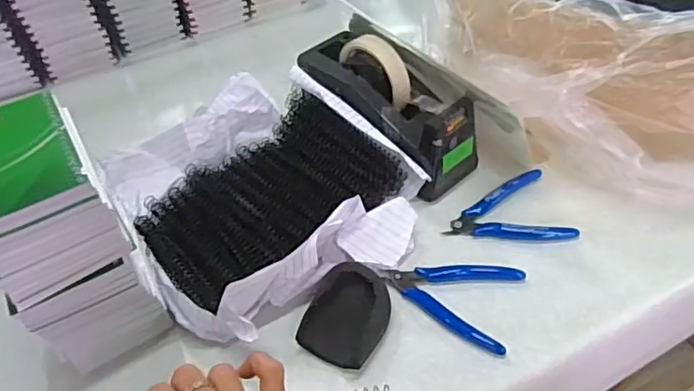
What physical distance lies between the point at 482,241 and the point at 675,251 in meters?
0.17

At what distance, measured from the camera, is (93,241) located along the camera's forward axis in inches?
15.40

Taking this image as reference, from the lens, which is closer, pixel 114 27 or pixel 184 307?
pixel 184 307

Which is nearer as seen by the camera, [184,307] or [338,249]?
[184,307]

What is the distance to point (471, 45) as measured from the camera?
53.1cm

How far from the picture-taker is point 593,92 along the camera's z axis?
1.589 ft

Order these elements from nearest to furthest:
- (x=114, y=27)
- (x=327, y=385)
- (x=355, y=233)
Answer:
(x=327, y=385)
(x=355, y=233)
(x=114, y=27)

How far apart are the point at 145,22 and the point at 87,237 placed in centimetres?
48.8

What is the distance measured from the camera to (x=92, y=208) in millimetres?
374

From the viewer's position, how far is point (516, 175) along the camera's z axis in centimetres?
57.6

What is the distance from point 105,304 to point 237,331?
3.95 inches

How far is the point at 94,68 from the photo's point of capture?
0.76 metres

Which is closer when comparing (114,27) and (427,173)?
(427,173)

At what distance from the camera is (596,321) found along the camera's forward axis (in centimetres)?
46.7

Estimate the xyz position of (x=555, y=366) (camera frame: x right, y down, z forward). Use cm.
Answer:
(16.5, 13.5, 44.9)

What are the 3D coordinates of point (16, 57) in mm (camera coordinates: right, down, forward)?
(-412, -173, 708)

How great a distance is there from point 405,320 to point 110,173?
13.33 inches

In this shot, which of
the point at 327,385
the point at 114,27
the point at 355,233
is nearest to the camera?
the point at 327,385

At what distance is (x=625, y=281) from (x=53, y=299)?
1.494 ft

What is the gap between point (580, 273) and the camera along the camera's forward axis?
1.634ft

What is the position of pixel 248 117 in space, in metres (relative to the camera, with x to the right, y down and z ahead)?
(-0.109, -0.086, 0.624)

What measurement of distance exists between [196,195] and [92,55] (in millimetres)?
320

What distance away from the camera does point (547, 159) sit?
588 mm
